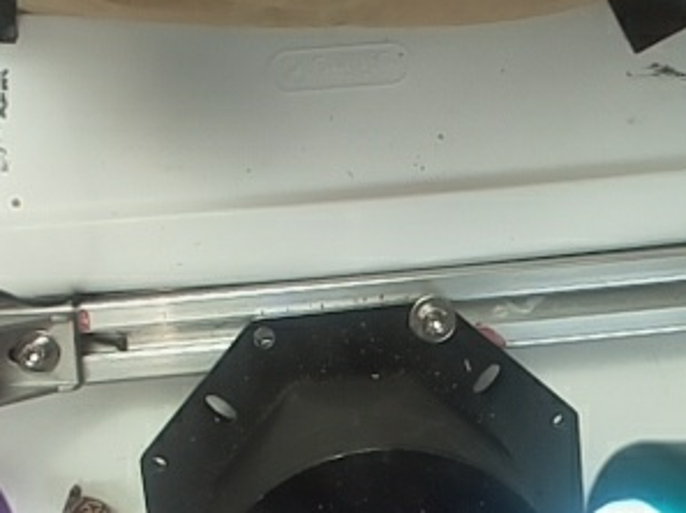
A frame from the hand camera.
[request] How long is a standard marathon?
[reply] About 42.2 kilometres
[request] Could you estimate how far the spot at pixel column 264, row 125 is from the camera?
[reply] 282 mm.
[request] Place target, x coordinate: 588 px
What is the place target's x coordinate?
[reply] The place target's x coordinate is 588 px.
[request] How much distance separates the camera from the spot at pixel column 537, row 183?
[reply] 286 mm.
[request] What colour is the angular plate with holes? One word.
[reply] Black
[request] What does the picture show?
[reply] A black angular plate with holes sits against a silver metal rail, with a white surface behind it.
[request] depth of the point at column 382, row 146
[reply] 283 mm.
